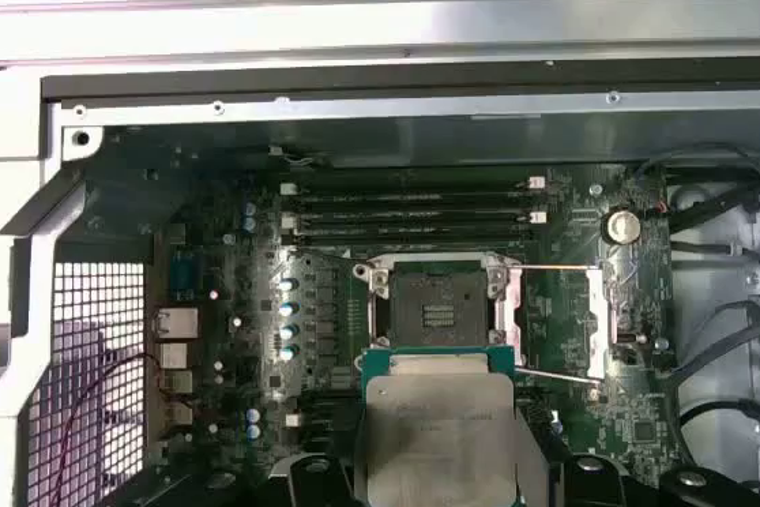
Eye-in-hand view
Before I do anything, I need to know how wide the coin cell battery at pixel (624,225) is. 23 mm
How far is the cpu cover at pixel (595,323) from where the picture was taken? 327 mm
